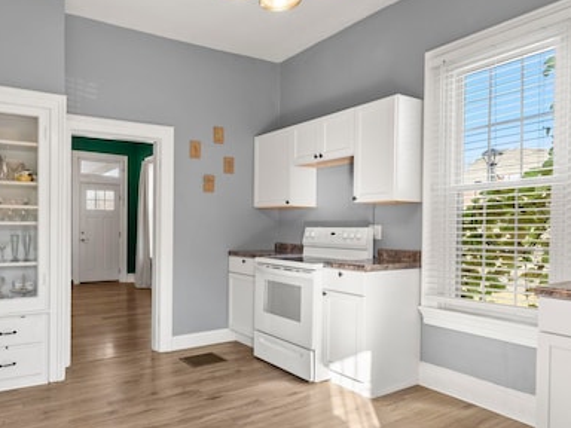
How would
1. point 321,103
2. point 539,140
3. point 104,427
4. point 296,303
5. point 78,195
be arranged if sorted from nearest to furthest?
point 104,427, point 539,140, point 296,303, point 321,103, point 78,195

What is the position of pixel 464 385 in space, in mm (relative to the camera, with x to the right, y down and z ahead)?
(1197, 1186, 3251)

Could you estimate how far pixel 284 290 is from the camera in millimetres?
3672

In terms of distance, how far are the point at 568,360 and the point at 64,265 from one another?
124 inches

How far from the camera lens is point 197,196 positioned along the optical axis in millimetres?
4309

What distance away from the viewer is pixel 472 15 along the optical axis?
333 cm

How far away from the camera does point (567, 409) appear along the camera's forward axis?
2.22m

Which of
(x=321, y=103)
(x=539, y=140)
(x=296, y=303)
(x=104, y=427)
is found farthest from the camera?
(x=321, y=103)

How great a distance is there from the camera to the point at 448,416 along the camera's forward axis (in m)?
2.97

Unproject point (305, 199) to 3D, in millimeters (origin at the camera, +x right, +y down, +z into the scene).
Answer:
(164, -132, 4374)

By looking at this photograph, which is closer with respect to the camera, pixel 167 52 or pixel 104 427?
pixel 104 427

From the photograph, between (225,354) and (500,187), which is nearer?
(500,187)

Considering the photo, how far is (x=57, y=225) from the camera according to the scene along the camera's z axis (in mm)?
3152

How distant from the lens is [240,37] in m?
4.26

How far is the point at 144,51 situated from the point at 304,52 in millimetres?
1623

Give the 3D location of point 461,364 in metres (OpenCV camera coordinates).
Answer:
(1.19, 1.05, 3.28)

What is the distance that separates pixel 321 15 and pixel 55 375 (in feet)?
12.0

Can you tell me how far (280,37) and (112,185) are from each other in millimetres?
5067

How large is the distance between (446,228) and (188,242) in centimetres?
225

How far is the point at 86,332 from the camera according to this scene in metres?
4.46

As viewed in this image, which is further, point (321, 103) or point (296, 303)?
point (321, 103)

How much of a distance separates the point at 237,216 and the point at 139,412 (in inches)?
92.3

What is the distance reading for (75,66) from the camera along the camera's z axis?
357cm
